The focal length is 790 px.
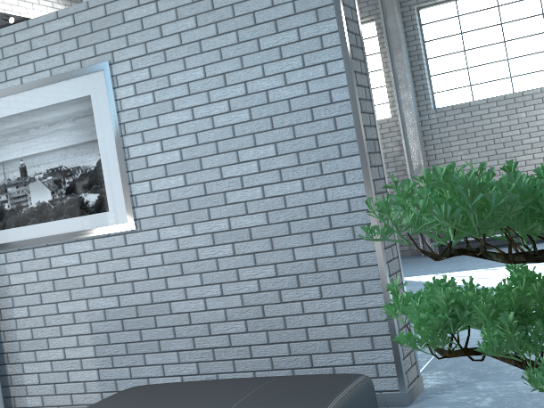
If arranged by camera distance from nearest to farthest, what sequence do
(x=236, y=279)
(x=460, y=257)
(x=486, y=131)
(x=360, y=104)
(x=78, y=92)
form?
(x=360, y=104) → (x=236, y=279) → (x=78, y=92) → (x=460, y=257) → (x=486, y=131)

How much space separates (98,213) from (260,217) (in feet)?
3.51

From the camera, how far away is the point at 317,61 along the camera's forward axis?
412 centimetres

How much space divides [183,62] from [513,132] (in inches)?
290

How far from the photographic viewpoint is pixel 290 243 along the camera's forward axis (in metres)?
4.26

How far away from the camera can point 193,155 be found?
4465mm

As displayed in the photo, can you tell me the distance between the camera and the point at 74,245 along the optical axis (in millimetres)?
4855

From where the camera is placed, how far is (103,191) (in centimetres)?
472

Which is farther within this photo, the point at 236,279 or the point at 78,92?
the point at 78,92

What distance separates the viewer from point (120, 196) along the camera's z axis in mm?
4669

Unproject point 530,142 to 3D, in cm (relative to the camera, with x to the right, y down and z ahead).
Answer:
(347, -84, 1069)

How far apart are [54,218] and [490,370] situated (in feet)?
8.95

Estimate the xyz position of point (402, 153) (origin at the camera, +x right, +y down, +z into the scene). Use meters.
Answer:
(1.88, -0.73, 11.41)

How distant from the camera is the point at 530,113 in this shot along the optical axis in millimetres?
10658

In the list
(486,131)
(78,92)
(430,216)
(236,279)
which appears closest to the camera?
(430,216)

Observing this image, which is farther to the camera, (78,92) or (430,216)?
(78,92)

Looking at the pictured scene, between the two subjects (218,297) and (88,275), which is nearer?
(218,297)

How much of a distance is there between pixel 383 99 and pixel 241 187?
7669mm

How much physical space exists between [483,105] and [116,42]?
7.36 m

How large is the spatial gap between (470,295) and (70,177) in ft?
14.0

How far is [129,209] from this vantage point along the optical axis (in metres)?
4.65

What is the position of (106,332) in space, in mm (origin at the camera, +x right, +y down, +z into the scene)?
(-1003, 780, 4804)

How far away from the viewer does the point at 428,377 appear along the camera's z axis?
4.56m
